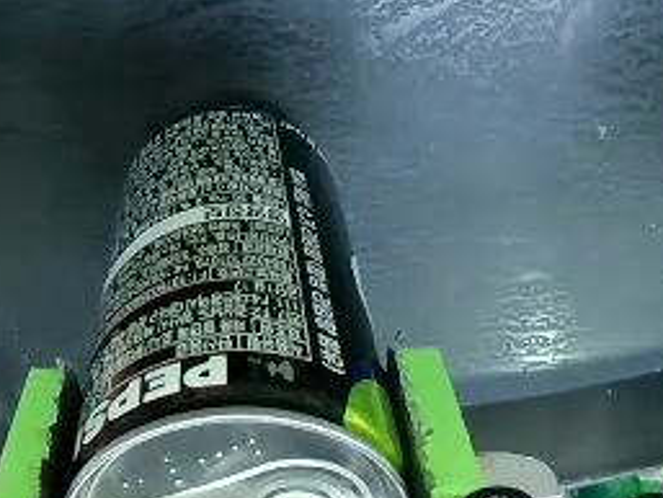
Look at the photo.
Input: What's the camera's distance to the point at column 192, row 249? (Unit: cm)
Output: 16.0 cm
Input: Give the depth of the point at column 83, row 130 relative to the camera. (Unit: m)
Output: 0.246 m
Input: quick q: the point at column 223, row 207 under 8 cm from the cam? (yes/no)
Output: no
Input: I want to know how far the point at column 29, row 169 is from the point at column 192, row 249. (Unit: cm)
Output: 11.0 cm
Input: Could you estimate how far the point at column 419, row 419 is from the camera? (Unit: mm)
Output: 128 mm
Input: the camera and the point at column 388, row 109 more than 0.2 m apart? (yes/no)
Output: yes
